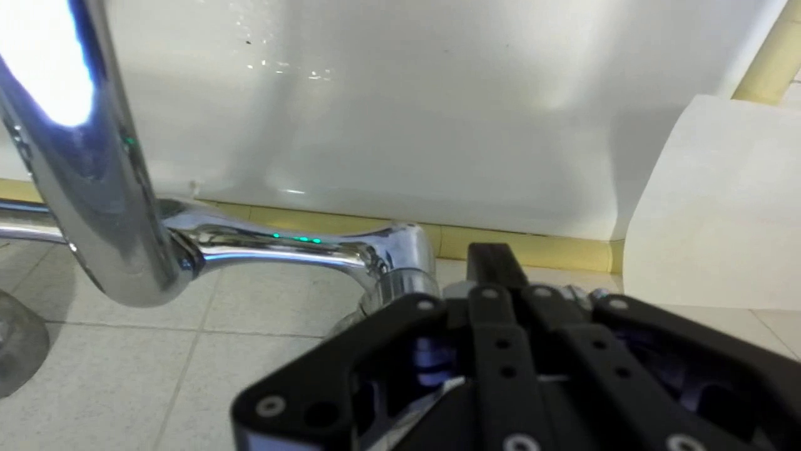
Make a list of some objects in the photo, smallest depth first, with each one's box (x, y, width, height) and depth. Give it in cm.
chrome faucet: [0, 0, 439, 328], 10.5 cm
white paper sheet: [623, 96, 178, 214], 36.3 cm

